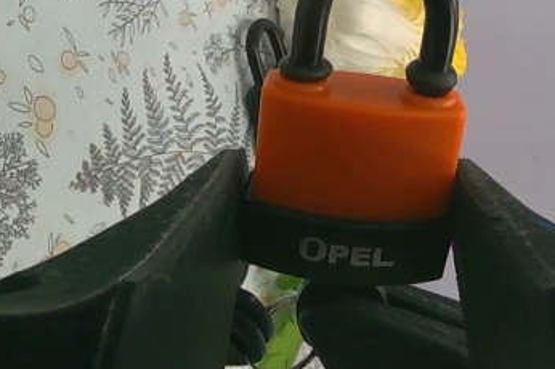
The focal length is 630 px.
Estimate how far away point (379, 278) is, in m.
0.132
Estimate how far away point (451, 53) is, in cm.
12.7
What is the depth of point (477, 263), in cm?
11.7
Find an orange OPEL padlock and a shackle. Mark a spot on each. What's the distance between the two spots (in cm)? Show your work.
Orange OPEL padlock: at (356, 148), depth: about 12.4 cm
Shackle: at (432, 76), depth: about 12.6 cm
Difference across the image: about 2.1 cm
Depth difference = 12.6 - 12.4 = 0.2 cm
Straight-line distance = sqrt(difference across the image^2 + depth difference^2) = sqrt(2.1^2 + 0.2^2) = 2.1 cm
